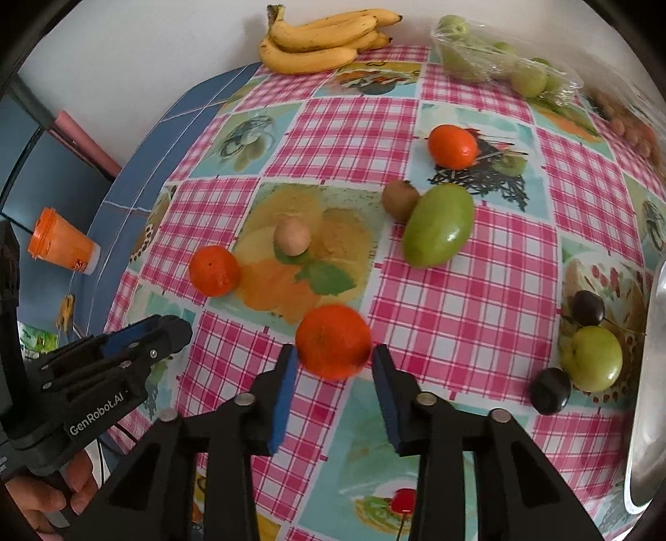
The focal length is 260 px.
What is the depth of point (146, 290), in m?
0.21
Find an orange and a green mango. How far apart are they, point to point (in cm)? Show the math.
Orange: pixel (334, 341), depth ≈ 10.8 cm
Green mango: pixel (440, 224), depth ≈ 12.2 cm
Offset in the image plane ≈ 7.9 cm
Depth offset = 12.2 - 10.8 = 1.4 cm
Straight-line distance = sqrt(offset in the image plane^2 + depth offset^2) = sqrt(7.9^2 + 1.4^2) = 8.0 cm
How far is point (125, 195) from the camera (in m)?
0.31
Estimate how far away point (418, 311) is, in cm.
14.2
